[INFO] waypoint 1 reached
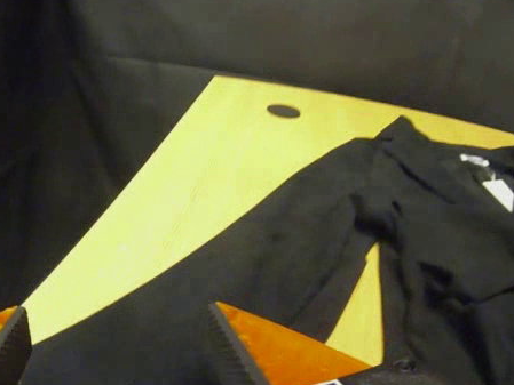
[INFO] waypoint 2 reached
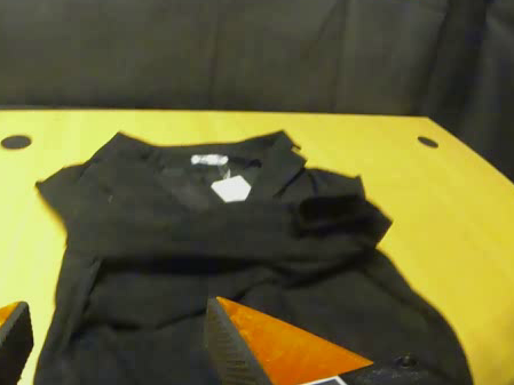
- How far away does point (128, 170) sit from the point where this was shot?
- Its depth is about 0.40 meters.
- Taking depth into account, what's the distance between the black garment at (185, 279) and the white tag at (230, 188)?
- The distance is about 0.16 meters.
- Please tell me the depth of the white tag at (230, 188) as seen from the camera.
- The depth is 0.43 meters.
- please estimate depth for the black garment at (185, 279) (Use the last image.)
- I'd say 0.30 meters.
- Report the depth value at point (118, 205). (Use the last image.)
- Around 0.34 meters.
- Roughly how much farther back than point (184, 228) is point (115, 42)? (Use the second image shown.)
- by 0.29 meters
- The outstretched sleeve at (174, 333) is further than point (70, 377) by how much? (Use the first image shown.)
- Something like 0.04 meters.
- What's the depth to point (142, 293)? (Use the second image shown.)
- 0.28 meters or so.
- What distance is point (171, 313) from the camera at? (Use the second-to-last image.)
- I'd estimate 0.21 meters.
